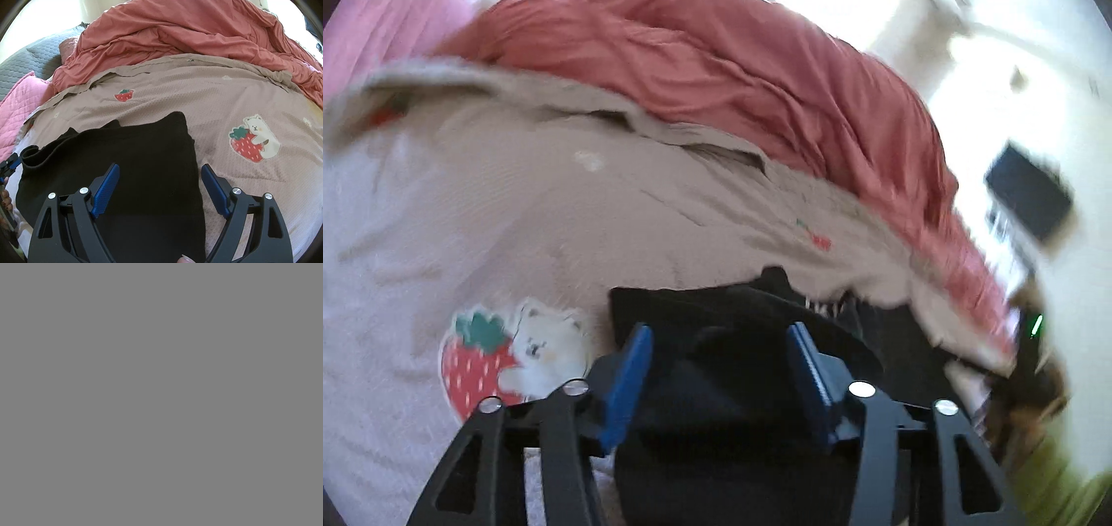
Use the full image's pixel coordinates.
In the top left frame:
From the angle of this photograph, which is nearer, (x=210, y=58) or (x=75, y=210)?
(x=75, y=210)

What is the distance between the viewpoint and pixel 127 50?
395mm

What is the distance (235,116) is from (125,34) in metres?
0.461

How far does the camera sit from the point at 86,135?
0.639 feet

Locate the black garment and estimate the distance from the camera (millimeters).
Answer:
[145, 161], 160 millimeters

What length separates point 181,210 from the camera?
11.5cm

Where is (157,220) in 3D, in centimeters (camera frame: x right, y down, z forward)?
(-0.3, 9.6, 11.2)

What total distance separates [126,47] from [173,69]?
0.740ft

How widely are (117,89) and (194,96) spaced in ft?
0.707

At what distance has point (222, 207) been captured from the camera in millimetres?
65

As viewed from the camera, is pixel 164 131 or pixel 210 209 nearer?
pixel 210 209

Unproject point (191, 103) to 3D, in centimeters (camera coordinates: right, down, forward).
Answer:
(6.1, -5.8, 23.4)

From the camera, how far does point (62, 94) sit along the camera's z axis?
1.284 feet

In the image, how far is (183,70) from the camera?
31.2 cm

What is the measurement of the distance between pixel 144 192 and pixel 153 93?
0.214m

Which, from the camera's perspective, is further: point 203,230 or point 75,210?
point 203,230

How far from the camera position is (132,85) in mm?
331

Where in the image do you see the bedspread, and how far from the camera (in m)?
[222, 97], 0.232 m

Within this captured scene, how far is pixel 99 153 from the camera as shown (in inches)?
7.23
